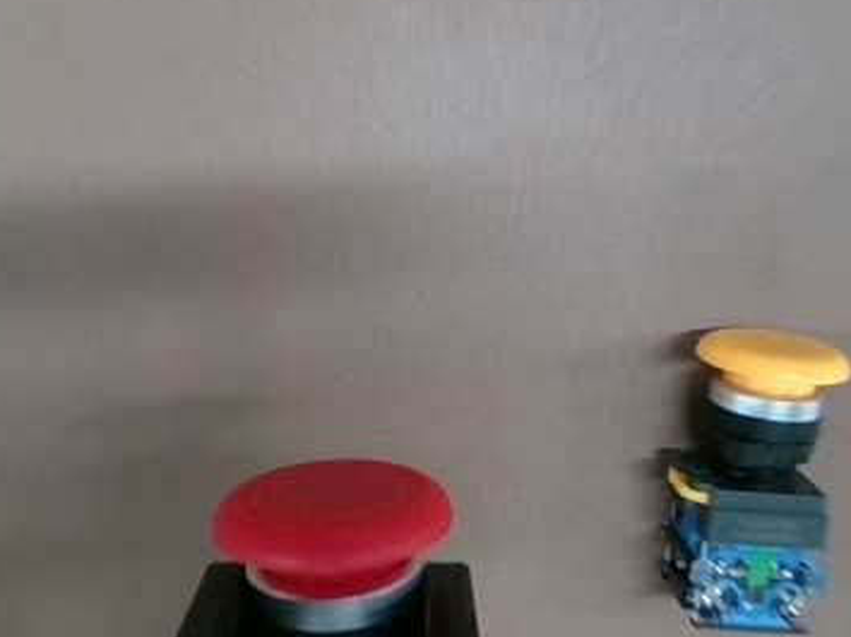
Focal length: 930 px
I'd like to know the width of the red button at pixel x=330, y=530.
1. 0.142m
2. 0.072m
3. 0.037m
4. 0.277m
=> 3. 0.037m
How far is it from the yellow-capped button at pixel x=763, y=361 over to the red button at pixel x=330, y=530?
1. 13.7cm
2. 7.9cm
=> 1. 13.7cm
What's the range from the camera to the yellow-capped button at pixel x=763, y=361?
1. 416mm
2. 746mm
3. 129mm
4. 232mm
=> 4. 232mm
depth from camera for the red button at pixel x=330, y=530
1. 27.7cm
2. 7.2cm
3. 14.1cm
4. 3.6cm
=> 3. 14.1cm
